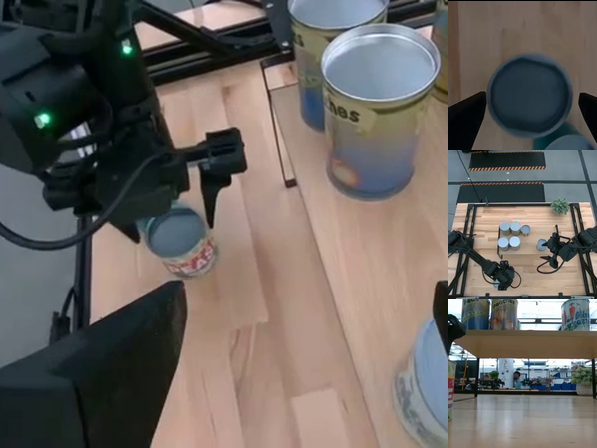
The grey-topped can at <442, 387> — how much sideways and how much up or down to line up, in centimetres? Answer in a sentence.
The planar move that aligns the end effector with the grey-topped can at <442, 387> is 5.5 cm to the right and 6.1 cm down.
Looking down the gripper's axis, how far ahead of the tips is the grey-topped can at <442, 387>, in centimetres? Answer in a sentence.
The approach-axis offset between the TCP and the grey-topped can at <442, 387> is 3.3 cm.
